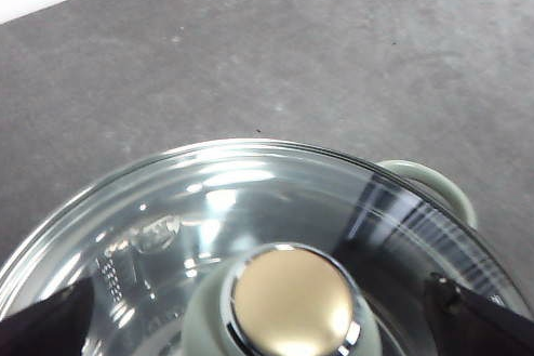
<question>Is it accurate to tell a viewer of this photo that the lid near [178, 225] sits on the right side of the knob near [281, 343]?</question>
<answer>no</answer>
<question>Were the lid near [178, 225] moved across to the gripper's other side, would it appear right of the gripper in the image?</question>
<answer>yes</answer>
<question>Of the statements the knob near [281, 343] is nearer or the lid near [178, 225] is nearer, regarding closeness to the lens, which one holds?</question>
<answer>the knob is nearer</answer>
